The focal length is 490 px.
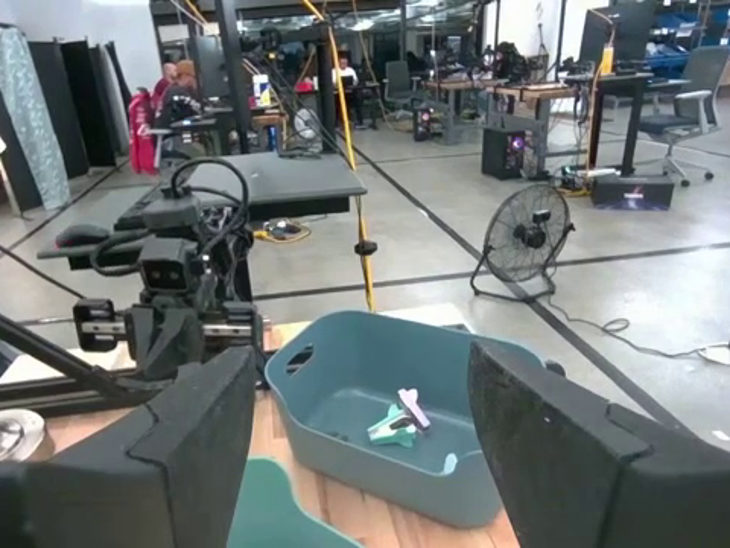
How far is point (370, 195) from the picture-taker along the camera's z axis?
4736mm

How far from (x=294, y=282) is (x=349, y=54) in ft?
11.561

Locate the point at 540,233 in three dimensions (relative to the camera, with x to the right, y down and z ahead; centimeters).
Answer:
(91.9, -21.2, 269.6)

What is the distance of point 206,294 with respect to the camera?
0.529 metres

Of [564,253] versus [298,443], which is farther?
[564,253]

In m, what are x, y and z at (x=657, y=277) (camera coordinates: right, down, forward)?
(1.642, 0.022, 2.926)

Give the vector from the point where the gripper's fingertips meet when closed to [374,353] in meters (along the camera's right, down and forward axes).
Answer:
(0.011, 0.085, 0.539)

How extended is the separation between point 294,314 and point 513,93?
3514mm

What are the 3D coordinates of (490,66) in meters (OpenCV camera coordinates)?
(1.344, -2.252, 5.485)

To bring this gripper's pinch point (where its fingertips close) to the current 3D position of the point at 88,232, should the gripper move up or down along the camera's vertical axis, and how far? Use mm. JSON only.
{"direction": "up", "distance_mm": 119}

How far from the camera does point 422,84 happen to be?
5.843m

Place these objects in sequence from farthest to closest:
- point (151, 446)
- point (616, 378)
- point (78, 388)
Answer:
point (616, 378)
point (78, 388)
point (151, 446)

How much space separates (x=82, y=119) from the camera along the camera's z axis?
17.528 feet

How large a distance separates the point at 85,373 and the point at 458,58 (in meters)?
5.824

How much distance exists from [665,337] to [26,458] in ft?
8.307

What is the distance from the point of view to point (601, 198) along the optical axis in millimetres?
4053

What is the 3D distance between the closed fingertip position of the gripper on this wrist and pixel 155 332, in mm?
408

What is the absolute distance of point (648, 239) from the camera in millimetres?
3401

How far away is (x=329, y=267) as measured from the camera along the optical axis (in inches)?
127.70

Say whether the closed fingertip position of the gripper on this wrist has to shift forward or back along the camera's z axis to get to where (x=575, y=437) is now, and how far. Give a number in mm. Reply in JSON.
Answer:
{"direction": "back", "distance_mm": 38}

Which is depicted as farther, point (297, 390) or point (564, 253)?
point (564, 253)

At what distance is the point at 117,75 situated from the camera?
17.322 ft

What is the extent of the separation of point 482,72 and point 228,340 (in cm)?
575.2

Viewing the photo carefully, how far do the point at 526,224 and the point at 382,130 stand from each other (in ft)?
14.495

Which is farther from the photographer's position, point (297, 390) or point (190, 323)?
point (297, 390)

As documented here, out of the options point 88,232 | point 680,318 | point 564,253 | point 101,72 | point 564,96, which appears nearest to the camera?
point 88,232

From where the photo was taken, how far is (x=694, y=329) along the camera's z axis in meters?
2.416
